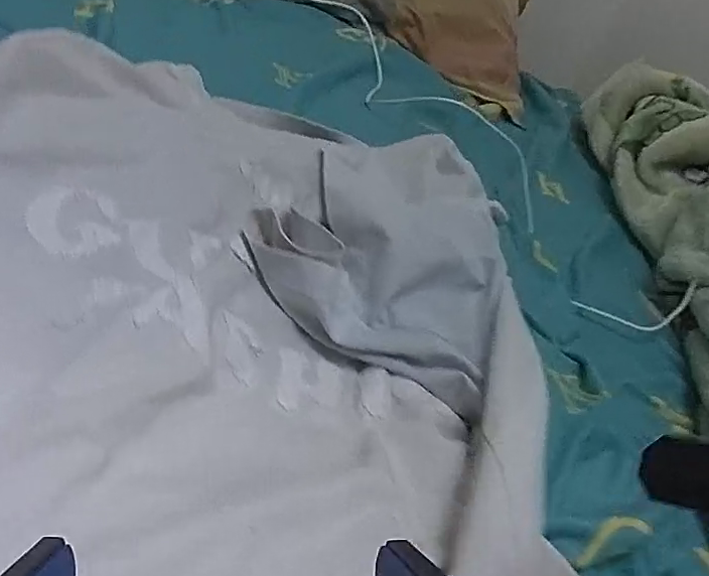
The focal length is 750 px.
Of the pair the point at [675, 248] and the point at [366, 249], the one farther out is the point at [675, 248].
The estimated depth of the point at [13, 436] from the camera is twenty-six centimetres.
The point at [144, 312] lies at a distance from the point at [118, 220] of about seven centimetres.
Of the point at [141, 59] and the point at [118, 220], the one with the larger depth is the point at [141, 59].
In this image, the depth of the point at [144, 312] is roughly thirty-four centimetres.
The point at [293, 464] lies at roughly thirty-two centimetres from the camera.
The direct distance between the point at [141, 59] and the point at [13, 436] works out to forty-three centimetres.
